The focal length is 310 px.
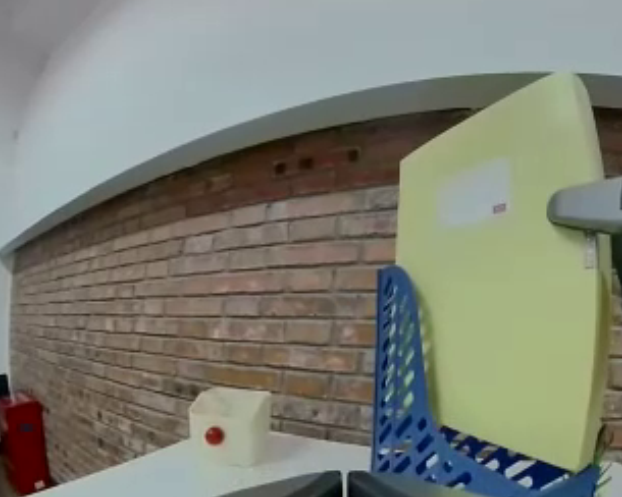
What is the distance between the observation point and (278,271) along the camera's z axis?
0.73 m

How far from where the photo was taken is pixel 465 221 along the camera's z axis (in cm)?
28.3

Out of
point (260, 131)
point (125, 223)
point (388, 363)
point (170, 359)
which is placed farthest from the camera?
point (125, 223)

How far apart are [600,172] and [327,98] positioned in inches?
20.90

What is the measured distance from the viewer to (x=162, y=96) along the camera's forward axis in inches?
35.75

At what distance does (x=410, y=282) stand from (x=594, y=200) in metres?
0.20

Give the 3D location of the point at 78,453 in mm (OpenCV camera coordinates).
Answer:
(-1094, 847, 1033)

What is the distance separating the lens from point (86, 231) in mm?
1229

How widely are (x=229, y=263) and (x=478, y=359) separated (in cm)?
67.5

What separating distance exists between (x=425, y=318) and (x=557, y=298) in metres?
0.14

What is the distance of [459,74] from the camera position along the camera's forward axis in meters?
0.51

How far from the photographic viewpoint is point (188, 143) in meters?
0.79

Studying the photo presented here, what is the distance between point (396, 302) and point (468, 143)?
191 millimetres

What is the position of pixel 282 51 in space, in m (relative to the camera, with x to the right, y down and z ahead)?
(-0.075, -0.473, 0.714)

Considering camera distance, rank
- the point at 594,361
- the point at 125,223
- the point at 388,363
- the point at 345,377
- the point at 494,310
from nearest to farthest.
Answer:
the point at 594,361, the point at 494,310, the point at 388,363, the point at 345,377, the point at 125,223

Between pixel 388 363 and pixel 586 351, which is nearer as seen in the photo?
pixel 586 351

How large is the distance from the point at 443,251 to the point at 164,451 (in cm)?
57.0

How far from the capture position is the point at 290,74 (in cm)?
68.0

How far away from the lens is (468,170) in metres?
0.29

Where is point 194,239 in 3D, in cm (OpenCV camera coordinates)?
(-33.2, -3.3, 88.2)

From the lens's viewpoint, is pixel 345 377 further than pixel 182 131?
No

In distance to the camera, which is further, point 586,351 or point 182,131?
point 182,131

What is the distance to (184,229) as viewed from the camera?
91.1 centimetres
